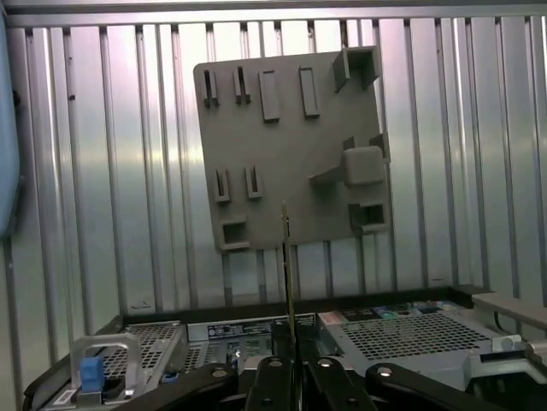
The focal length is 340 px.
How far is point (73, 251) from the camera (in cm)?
37.7
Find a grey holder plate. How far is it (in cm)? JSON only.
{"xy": [279, 117], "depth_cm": 38.7}
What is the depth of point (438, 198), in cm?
41.1
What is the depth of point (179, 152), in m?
0.387
